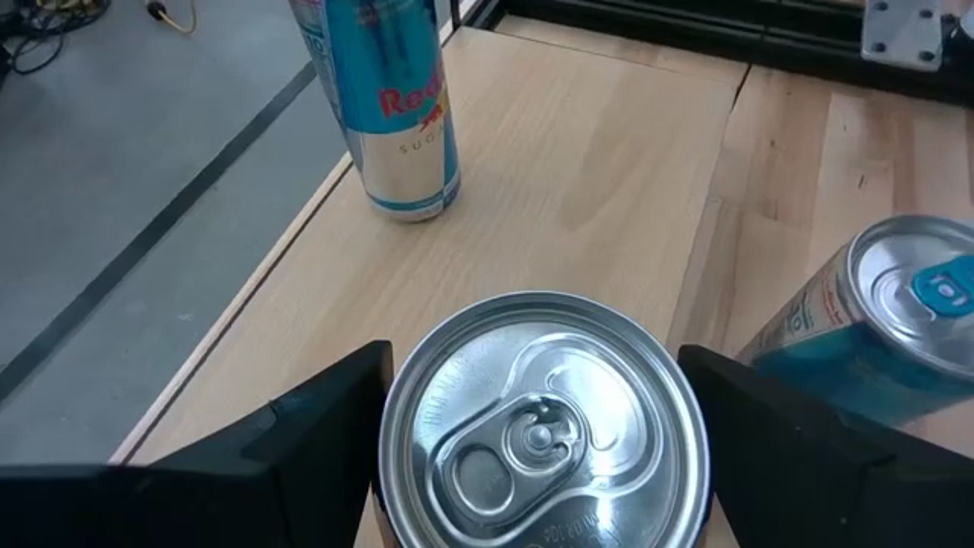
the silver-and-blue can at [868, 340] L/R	Right.
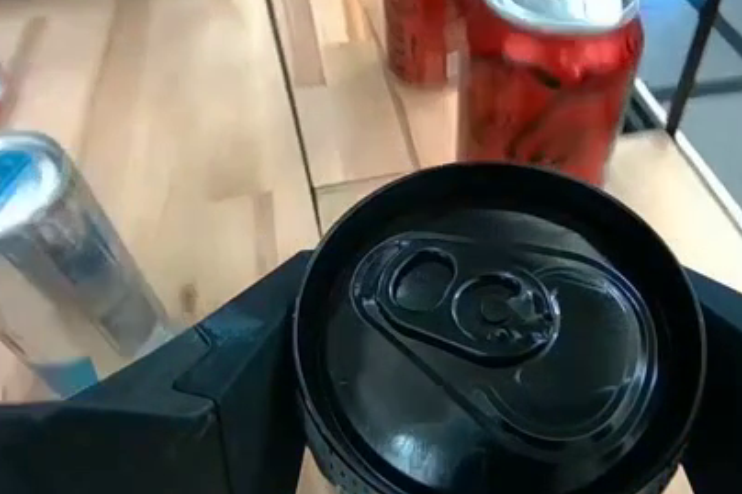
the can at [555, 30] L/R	Right.
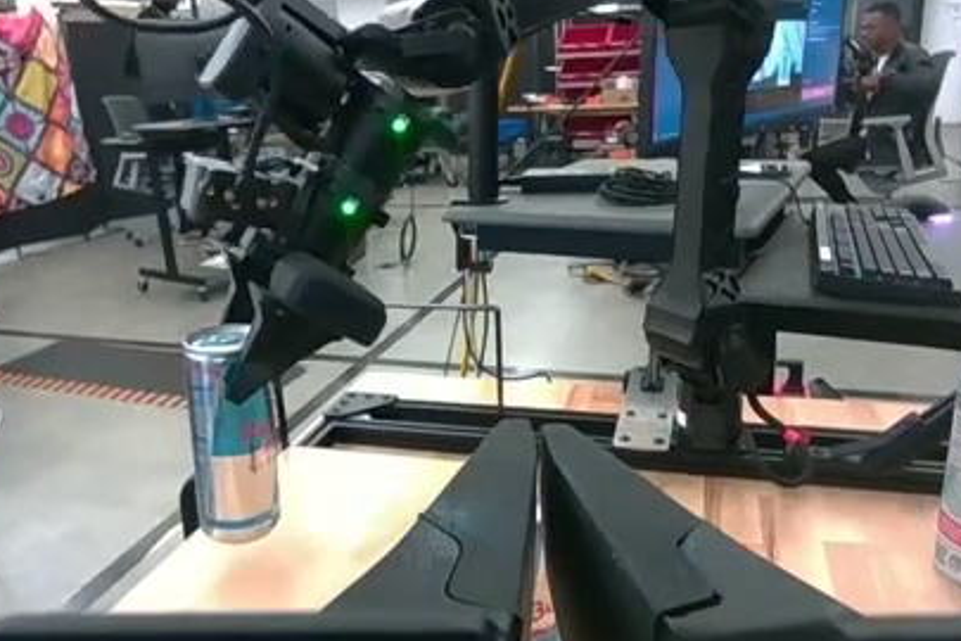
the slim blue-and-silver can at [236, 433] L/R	Left.
